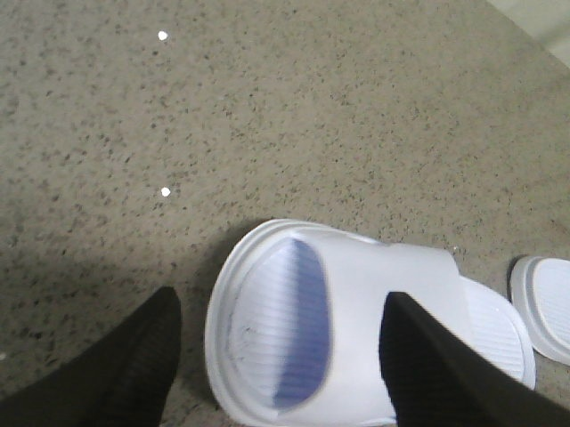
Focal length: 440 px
Input: Compare the depth of point x=126, y=338 and point x=47, y=43. Which is farther?
Output: point x=47, y=43
Input: Estimate depth: point x=19, y=98. Measure in cm. Leave out the unit.
Output: 18.1
Input: Please estimate how far point x=126, y=338 lies from point x=70, y=22. Measure in cm. Leave out the unit.
Output: 17.4
Input: I wonder if point x=52, y=219 is further away from the camera than point x=70, y=22.
Output: no
Input: i need the depth for point x=85, y=54
Measure in cm. Leave out the unit.
Output: 20.3
Input: Is the separation between point x=352, y=382 and the camera under 9 cm?
Output: no
Input: Report the point-to-point distance between point x=52, y=219 and point x=47, y=43. Measure in cm. Leave out the unit.
Output: 8.0
